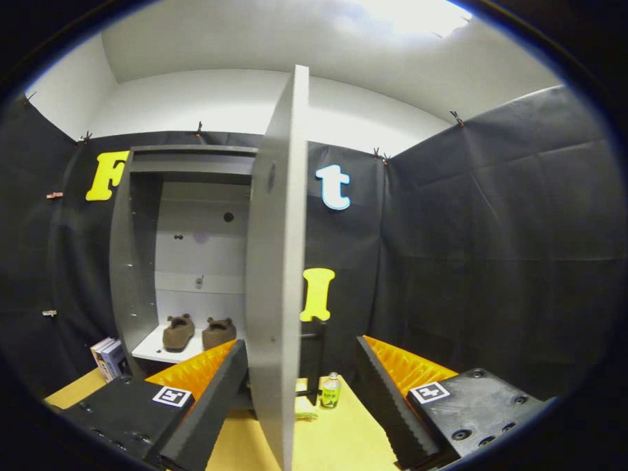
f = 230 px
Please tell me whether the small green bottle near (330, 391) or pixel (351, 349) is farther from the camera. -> pixel (351, 349)
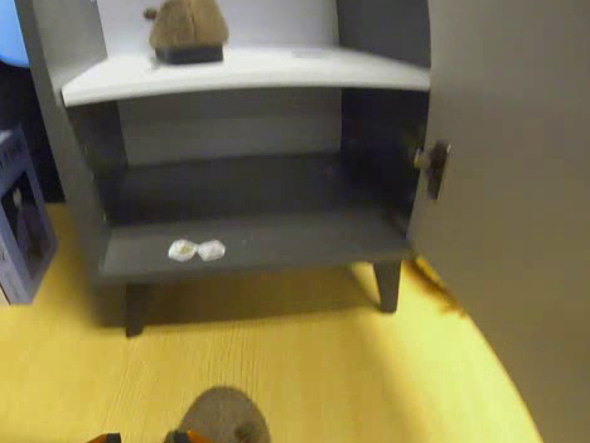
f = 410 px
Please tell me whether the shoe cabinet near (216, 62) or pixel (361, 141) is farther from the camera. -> pixel (361, 141)
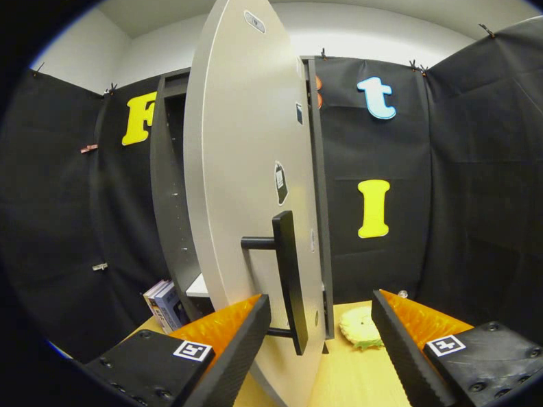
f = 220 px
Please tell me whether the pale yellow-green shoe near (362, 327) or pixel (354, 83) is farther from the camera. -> pixel (354, 83)
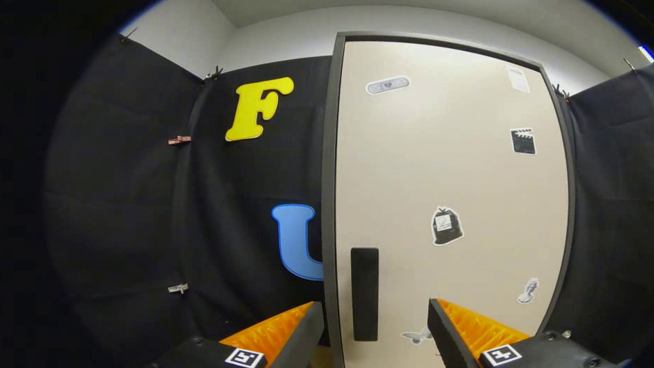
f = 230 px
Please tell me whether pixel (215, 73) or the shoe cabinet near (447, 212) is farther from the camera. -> pixel (215, 73)
